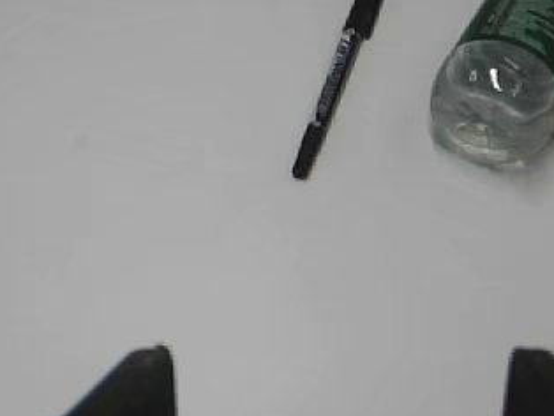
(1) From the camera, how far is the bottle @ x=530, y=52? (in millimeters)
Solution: It's about 380 millimeters away.
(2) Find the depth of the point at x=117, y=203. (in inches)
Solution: Depth: 16 inches.
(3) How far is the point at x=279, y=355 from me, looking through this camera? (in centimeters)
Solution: Maybe 37 centimeters.
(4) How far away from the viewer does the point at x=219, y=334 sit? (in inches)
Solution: 15 inches.
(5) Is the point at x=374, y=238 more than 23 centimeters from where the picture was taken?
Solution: yes
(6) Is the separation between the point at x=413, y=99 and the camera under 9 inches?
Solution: no
